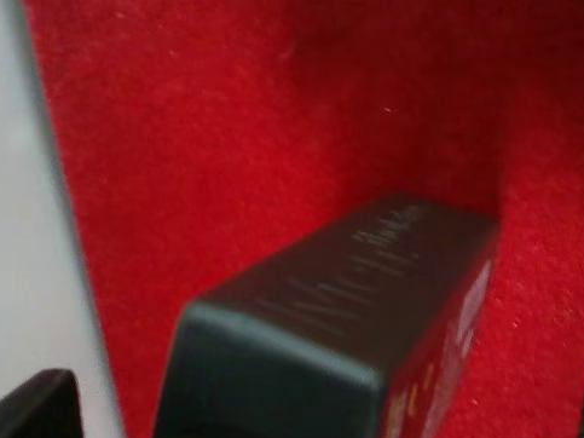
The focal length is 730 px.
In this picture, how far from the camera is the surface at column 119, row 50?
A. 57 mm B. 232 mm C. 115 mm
B
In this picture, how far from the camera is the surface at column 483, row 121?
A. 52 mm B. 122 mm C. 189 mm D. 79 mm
C
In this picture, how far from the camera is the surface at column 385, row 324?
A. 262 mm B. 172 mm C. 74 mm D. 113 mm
D
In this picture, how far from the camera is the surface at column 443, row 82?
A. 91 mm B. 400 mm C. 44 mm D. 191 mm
D
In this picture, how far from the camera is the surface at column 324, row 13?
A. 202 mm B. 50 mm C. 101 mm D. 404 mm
A
